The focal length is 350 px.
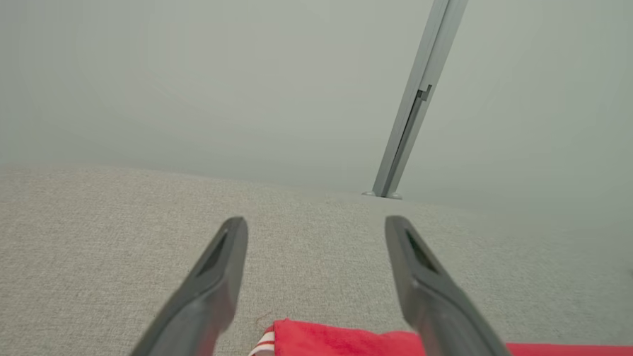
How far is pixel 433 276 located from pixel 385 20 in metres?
0.67

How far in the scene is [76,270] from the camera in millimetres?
262

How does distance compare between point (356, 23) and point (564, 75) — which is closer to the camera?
point (356, 23)

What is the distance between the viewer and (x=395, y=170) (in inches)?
31.92

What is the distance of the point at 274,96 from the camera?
68.7 cm

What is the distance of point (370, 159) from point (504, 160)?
1.122ft

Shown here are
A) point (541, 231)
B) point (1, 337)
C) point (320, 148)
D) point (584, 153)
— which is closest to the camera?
point (1, 337)

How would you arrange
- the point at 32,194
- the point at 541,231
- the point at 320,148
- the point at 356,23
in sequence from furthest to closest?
the point at 320,148, the point at 356,23, the point at 541,231, the point at 32,194

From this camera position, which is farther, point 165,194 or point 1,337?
point 165,194

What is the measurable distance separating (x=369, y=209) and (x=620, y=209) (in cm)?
94.2

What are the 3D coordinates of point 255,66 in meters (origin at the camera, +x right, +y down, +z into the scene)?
(-0.112, -0.204, 0.657)

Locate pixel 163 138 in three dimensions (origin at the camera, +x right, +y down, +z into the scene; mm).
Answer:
(-296, -76, 685)

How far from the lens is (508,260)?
396mm

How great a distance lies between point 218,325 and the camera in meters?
0.08

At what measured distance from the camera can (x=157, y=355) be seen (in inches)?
2.41

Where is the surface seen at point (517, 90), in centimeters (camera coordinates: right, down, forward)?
(44.5, -19.4, 76.2)

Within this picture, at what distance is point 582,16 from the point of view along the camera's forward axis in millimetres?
709

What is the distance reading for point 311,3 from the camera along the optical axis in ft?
2.06

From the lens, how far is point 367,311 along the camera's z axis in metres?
0.28

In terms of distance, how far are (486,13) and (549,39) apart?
160mm

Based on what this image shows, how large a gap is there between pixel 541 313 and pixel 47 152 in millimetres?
827

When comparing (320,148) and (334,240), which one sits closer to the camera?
(334,240)

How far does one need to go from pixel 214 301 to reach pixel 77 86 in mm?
704
